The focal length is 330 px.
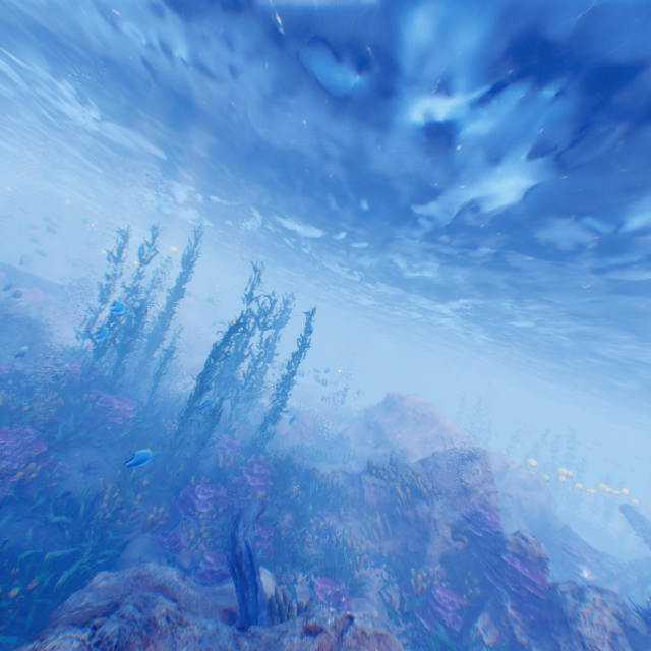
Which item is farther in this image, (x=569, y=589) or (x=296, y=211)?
(x=296, y=211)

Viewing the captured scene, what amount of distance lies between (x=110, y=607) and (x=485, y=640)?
319 inches

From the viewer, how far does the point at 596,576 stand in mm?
14180

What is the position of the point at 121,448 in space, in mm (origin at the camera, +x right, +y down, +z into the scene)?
(-6858, 4122, 10945)

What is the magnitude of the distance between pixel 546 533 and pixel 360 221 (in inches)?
684

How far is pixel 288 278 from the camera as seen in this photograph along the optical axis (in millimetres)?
39812

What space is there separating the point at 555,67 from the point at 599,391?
36.3 metres

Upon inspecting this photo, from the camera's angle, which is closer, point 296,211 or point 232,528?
point 232,528

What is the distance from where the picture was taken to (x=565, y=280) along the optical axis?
14.1 meters

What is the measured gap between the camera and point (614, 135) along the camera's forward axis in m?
7.22

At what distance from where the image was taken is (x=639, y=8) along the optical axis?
16.8 feet

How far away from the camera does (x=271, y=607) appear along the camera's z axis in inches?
263

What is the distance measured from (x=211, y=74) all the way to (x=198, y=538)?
46.2 ft

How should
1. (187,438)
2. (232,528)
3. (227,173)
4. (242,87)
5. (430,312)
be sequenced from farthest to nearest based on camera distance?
(430,312) → (227,173) → (187,438) → (242,87) → (232,528)

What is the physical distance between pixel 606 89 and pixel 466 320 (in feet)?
70.9

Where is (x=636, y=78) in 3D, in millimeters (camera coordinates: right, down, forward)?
(5769, -4579, 6043)

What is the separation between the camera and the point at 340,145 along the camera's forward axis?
11344 mm

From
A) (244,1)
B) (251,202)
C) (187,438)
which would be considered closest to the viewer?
(244,1)

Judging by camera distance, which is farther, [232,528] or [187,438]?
[187,438]

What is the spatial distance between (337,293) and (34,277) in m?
25.8

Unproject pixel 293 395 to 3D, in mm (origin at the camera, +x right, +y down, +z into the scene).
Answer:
(-3550, 7720, 36062)

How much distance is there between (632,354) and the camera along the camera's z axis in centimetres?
1942

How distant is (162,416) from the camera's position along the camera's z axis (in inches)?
541
